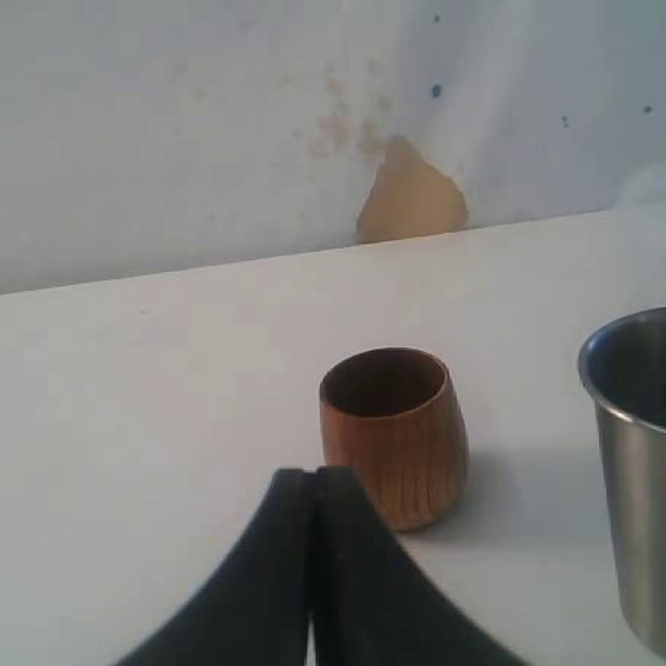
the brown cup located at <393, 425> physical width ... 6.9 centimetres
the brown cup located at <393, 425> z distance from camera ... 32.0 centimetres
